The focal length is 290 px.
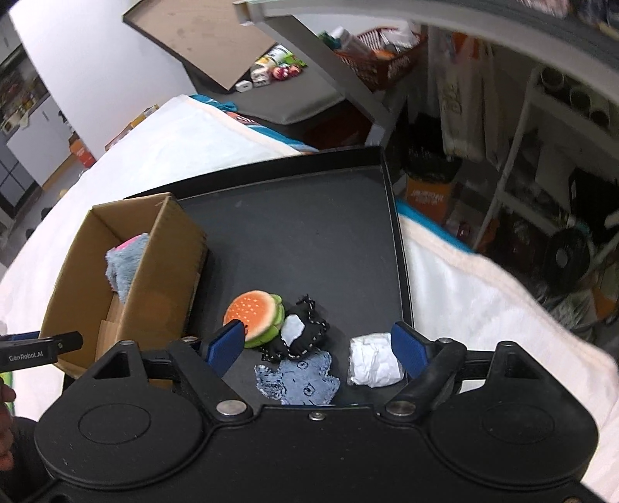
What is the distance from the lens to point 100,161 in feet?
1.960

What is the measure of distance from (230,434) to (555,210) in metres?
0.673

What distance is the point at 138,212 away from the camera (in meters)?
0.281

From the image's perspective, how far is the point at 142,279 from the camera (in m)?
0.218

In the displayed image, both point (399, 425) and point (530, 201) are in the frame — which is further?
point (530, 201)

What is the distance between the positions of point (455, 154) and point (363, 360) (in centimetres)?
51.3

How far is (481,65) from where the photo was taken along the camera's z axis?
14.13 inches

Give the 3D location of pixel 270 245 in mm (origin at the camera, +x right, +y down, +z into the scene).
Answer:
(-52, -13, 317)

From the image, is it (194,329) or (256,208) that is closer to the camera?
(194,329)

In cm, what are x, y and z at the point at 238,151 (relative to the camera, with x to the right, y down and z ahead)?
(-12.4, -16.6, 42.2)

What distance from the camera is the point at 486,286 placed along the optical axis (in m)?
0.226

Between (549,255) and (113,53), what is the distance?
1.935 meters

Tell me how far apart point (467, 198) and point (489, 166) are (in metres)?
0.261

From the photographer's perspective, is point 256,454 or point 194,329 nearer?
point 256,454

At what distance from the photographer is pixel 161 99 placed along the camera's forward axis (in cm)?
128.7

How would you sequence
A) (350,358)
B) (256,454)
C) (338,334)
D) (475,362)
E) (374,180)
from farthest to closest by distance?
(374,180) > (338,334) > (350,358) > (475,362) > (256,454)

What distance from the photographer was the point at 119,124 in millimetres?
1201

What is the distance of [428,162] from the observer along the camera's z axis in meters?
0.597

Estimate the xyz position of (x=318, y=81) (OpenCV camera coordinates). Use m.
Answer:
(0.002, -0.411, 0.590)

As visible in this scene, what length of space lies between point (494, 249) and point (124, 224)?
84.5 centimetres

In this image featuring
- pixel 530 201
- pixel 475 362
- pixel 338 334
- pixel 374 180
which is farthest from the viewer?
pixel 530 201

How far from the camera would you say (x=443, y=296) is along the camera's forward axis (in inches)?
9.41

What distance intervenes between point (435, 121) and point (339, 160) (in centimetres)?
49.9
